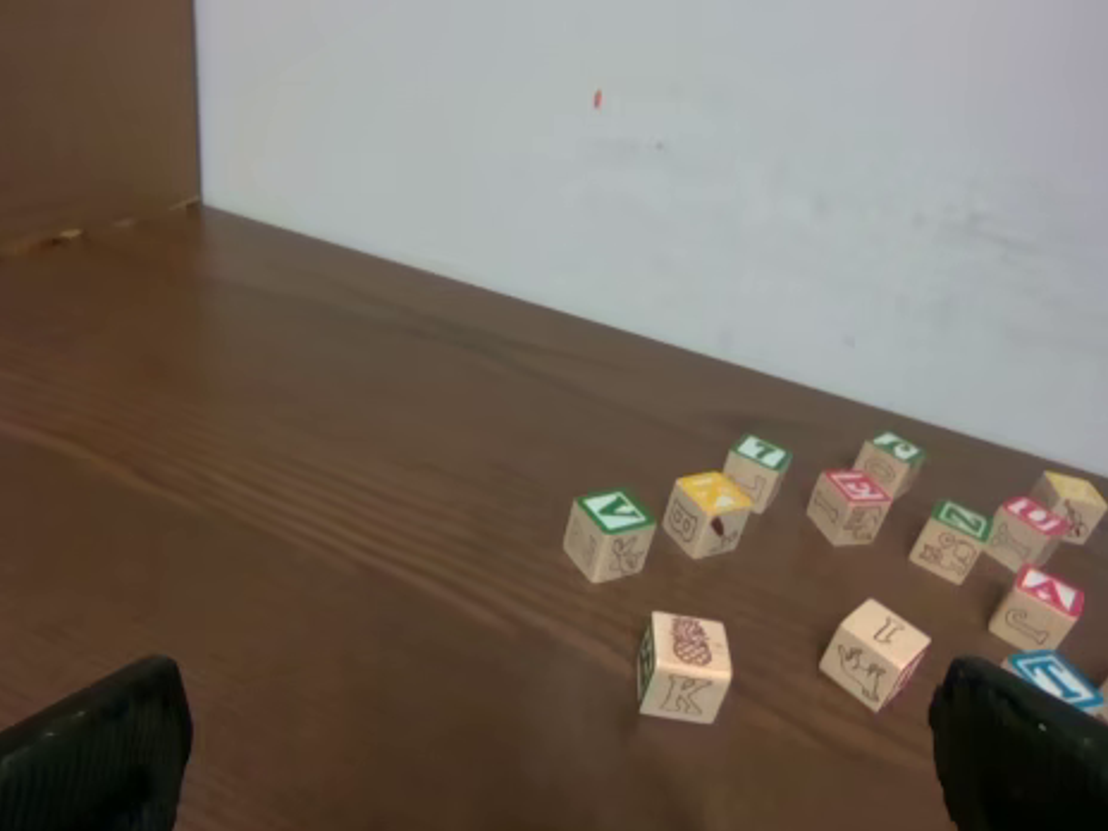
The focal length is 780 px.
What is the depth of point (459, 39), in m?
0.582
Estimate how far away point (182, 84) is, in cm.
65.2
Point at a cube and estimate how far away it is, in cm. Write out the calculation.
Position in the image: (684, 648)
Edge pixels: (676, 719), (693, 618)
Apparent size = √((693 - 676)² + (719 - 618)²) = 102 px
Physical size ≈ 4.0 cm
Depth = focal length × physical size / apparent size = 780 × 4.0 / 102 = 30.6 cm
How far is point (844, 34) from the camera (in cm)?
50.3
